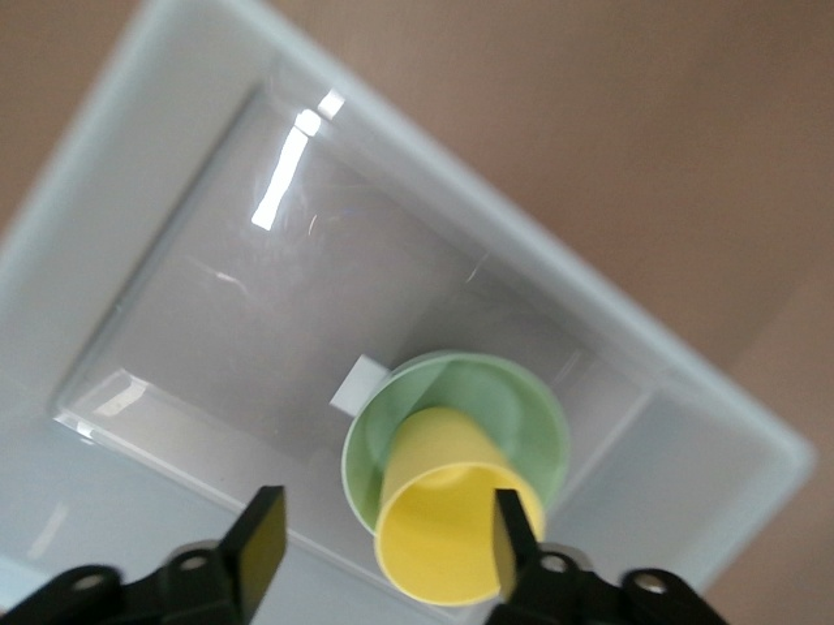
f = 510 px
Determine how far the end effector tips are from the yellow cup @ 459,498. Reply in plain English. The gap between the jaw tips and the yellow cup @ 459,498 is about 4.9 in.
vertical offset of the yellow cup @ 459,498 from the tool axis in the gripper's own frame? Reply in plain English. For the arm to point straight at the yellow cup @ 459,498, its up/down shift in the end effector's frame is 1.9 in down.
